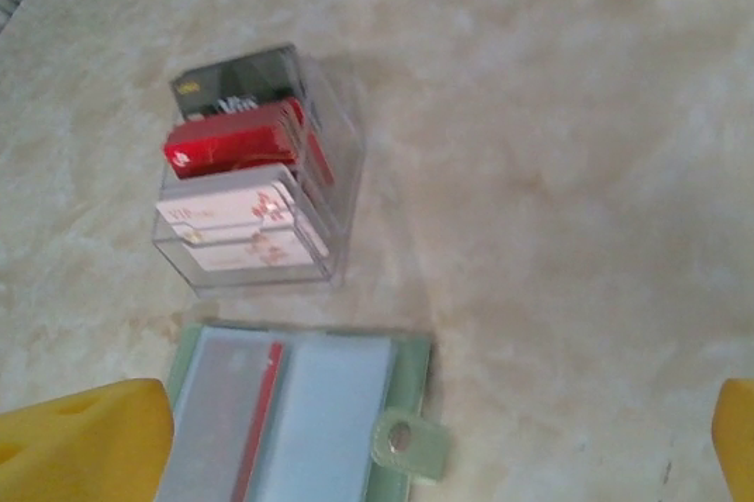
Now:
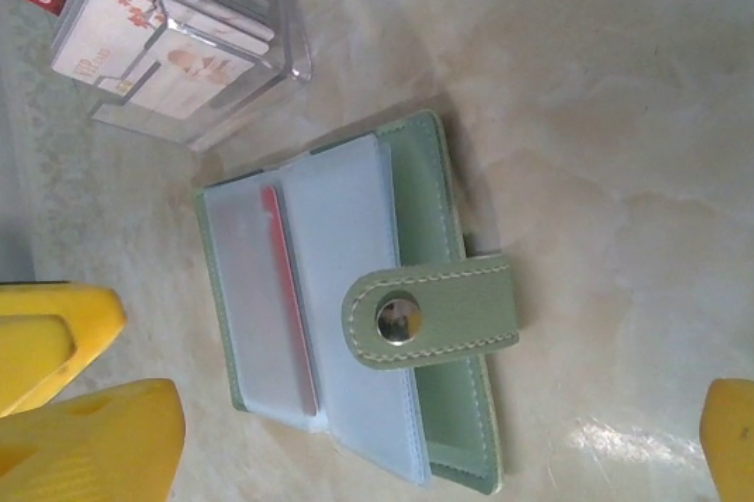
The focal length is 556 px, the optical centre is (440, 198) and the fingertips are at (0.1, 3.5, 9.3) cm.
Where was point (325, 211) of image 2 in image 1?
[328, 374]
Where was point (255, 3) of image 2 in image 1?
[324, 231]
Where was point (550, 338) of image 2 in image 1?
[453, 487]
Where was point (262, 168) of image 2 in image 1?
[267, 328]
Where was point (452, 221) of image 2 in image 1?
[419, 402]
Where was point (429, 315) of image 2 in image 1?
[412, 444]
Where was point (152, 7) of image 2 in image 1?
[276, 211]
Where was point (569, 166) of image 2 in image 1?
[492, 393]
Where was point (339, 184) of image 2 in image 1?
[349, 360]
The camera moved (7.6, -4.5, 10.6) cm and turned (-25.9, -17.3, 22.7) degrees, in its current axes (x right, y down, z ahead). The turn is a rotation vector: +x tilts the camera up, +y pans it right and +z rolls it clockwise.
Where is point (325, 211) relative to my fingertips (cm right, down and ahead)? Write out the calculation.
Same point in image 1: (328, 374)
Lens distortion: small
Corrected for the turn = (328, 374) rotated by (25.9, 17.3, -22.7) degrees = (521, 116)
Disparity in x = 521 - 325 = 196 px
Pixels from centre = 521 - 440 = 81 px
Depth = (focal length * move right - pixels from centre * move ahead) / disparity = (556 * 7.6 - 81 * 10.6) / 196 = (4225.6 - 858.6) / 196 = 3367 / 196 = 17.2 cm
Right of the camera = (x - centre x) * depth / focal length = (325 - 440) * 17.2 / 556 = -3.6 cm
Down from the camera = (y - centre y) * depth / focal length = (211 - 198) * 17.2 / 556 = 0.4 cm
From the fingertips = (right, down, depth) - fingertips = (-3.6, 0.4, 17.2) - (0.1, 3.5, 9.3) = (-3.7, -3.1, 7.9) cm
Would the fingertips close on that exact spot? no
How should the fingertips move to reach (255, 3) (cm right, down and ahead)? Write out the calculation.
Same point in image 1: (324, 231)
Lens distortion: small
Corrected for the turn = (324, 231) rotated by (25.9, 17.3, -22.7) degrees = (461, -14)
Disparity in x = 461 - 255 = 206 px
Pixels from centre = 461 - 440 = 21 px
Depth = (focal length * move right - pixels from centre * move ahead) / disparity = (556 * 7.6 - 21 * 10.6) / 206 = (4225.6 - 222.6) / 206 = 4003 / 206 = 19.4 cm
Right of the camera = (x - centre x) * depth / focal length = (255 - 440) * 19.4 / 556 = -6.5 cm
Down from the camera = (y - centre y) * depth / focal length = (3 - 198) * 19.4 / 556 = -6.8 cm
From the fingertips = (right, down, depth) - fingertips = (-6.5, -6.8, 19.4) - (0.1, 3.5, 9.3) = (-6.6, -10.3, 10.1) cm
Would the fingertips close on that exact spot? no
